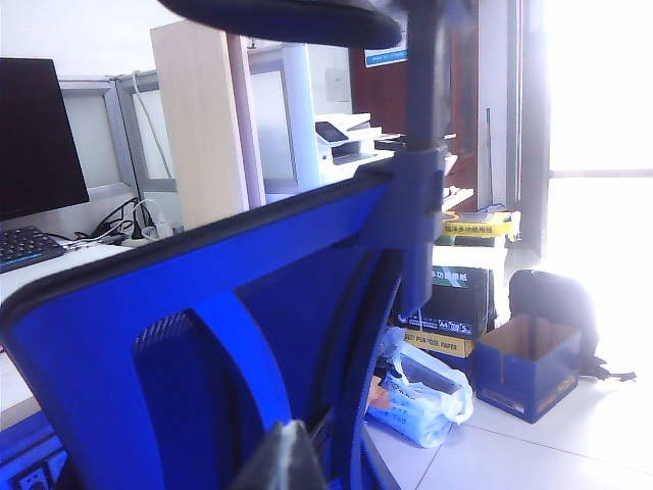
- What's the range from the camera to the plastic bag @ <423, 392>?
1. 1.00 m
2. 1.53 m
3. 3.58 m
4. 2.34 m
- 2. 1.53 m
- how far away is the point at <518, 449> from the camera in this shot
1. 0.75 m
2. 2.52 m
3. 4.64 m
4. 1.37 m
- 4. 1.37 m
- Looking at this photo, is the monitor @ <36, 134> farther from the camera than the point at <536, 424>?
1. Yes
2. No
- 2. No
